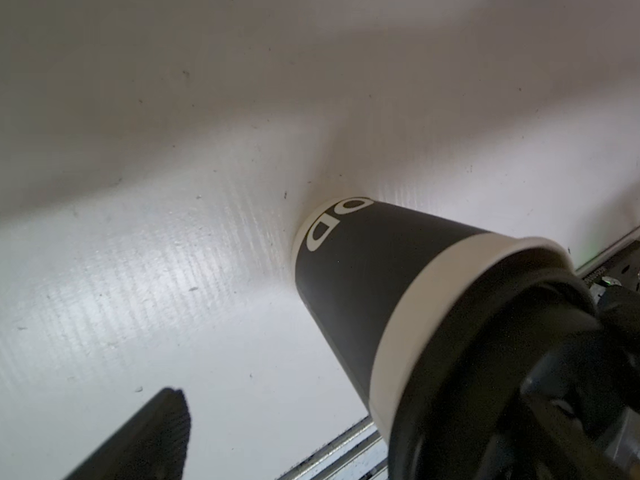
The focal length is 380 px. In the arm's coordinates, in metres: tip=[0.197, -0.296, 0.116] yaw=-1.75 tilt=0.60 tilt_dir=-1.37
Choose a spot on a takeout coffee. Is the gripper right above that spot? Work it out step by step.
Takeout coffee: pixel (383, 284)
Spot straight below the gripper: (228, 262)
Offset right in the image ≈ 0.031 m
Offset up in the image ≈ 0.015 m (as if seen from straight overhead; perspective puts the point's pixel below the landing spot)
Image right, in the arm's axes = (cos(yaw), sin(yaw)) = (cos(-1.75), sin(-1.75)) = (-0.178, -0.984)
Image up, in the arm's axes = (-sin(yaw), cos(yaw)) = (0.984, -0.178)
Move = offset right · image right + offset up · image up = 0.031 · (-0.178, -0.984) + 0.015 · (0.984, -0.178) = (0.009, -0.033) m
New position = tip + move = (0.197, -0.296) + (0.009, -0.033) = (0.206, -0.329) m
Length of the move = √(0.009² + (-0.033)²) = 0.034 m
Lined up (within 0.02 m)? 0.034 ≥ 0.02, so no
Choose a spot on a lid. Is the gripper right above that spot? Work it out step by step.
Lid: pixel (426, 448)
Spot straight below the gripper: (228, 262)
Offset right in the image ≈ 0.018 m
Offset up in the image ≈ -0.012 m
Image right, in the arm's axes = (cos(yaw), sin(yaw)) = (cos(-1.75), sin(-1.75)) = (-0.178, -0.984)
Image up, in the arm's axes = (-sin(yaw), cos(yaw)) = (0.984, -0.178)
Move = offset right · image right + offset up · image up = 0.018 · (-0.178, -0.984) + (-0.012) · (0.984, -0.178) = (-0.015, -0.016) m
New position = tip + move = (0.197, -0.296) + (-0.015, -0.016) = (0.182, -0.312) m
Length of the move = √((-0.015)² + (-0.016)²) = 0.022 m
Lined up (within 0.02 m)? 0.022 ≥ 0.02, so no
